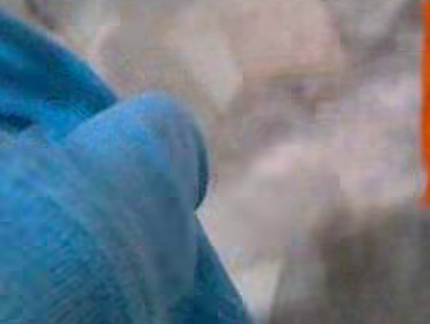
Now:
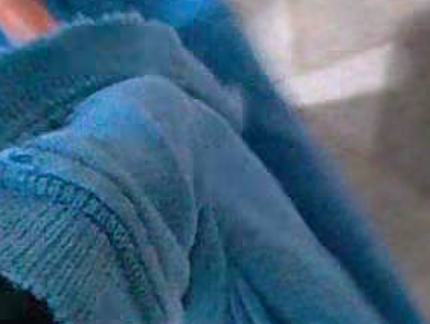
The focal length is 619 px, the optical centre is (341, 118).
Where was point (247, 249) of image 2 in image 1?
moved
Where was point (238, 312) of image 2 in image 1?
moved
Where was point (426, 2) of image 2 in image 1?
[317, 218]
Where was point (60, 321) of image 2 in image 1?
on the gripper
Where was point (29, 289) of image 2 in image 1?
on the gripper
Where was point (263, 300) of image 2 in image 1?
out of view
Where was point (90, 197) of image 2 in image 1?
on the gripper
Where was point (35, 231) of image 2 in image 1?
on the gripper
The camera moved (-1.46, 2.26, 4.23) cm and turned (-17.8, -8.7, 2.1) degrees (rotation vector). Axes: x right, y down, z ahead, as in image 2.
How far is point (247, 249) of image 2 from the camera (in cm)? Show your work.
Same point in image 1: it moved, so can't triangulate
Depth ≈ 11.6 cm
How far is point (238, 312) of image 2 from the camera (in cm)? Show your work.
Same point in image 1: it moved, so can't triangulate
Depth ≈ 12.1 cm
